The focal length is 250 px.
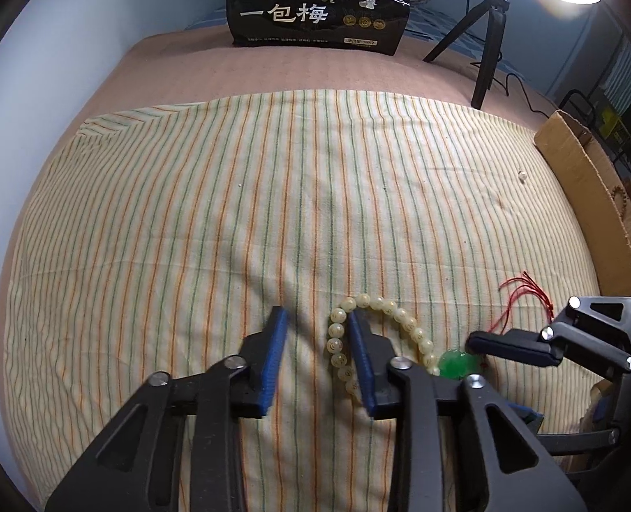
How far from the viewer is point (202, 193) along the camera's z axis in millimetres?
145

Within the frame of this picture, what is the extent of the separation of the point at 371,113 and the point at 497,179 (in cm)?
12.7

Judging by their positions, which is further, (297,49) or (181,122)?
(297,49)

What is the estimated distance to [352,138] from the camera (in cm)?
17.3

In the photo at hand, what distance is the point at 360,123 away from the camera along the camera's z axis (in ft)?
0.591

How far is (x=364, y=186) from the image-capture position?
157 mm

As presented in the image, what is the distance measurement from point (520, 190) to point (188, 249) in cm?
27.3

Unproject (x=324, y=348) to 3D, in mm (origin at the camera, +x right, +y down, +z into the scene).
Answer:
(4, 45, 117)

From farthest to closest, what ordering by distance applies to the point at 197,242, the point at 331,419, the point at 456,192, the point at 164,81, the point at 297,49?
the point at 297,49 > the point at 164,81 > the point at 456,192 > the point at 197,242 > the point at 331,419

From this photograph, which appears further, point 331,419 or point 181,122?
point 181,122

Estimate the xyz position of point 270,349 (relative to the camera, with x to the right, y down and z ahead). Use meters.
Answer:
(-0.016, 0.033, 0.084)

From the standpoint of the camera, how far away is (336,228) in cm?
14.3

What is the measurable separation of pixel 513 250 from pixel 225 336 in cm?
19.8

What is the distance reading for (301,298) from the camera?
0.412ft

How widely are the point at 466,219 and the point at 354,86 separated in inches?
6.72

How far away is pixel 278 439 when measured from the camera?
98mm

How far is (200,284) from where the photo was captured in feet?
0.406
